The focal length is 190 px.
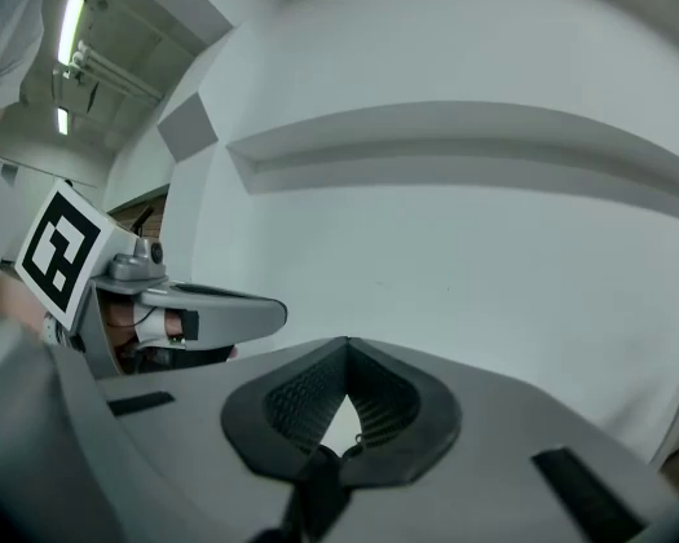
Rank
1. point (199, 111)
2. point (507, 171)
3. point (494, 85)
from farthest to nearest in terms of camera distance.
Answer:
point (199, 111) → point (507, 171) → point (494, 85)

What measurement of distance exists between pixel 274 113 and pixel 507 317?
3.022 feet

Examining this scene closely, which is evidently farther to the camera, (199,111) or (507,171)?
(199,111)

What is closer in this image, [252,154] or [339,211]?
[339,211]

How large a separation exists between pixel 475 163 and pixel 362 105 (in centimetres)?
35.4

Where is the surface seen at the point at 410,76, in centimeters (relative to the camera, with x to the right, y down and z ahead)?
(17.4, -49.0, 33.1)

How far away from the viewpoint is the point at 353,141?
21.37 inches

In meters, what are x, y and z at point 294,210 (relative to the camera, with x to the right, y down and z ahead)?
(-0.161, -0.212, 0.653)

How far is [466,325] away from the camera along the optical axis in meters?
0.458

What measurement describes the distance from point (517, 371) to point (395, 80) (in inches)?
33.89

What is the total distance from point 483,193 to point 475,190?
2.3cm

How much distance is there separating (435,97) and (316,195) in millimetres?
452

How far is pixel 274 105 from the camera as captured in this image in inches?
19.63

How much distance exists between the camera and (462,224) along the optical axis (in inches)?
17.80

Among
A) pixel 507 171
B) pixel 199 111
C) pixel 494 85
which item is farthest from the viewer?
pixel 199 111

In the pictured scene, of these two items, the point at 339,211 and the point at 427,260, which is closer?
the point at 427,260

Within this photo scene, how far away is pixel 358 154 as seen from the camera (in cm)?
55.6

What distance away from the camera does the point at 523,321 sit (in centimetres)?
39.6

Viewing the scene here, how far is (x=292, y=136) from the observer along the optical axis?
1.751 ft

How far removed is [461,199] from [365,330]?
460 mm

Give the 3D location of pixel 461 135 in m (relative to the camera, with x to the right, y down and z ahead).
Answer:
(0.346, -0.383, 0.412)

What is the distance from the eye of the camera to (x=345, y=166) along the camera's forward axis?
575 mm

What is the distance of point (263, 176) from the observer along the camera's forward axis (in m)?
0.714
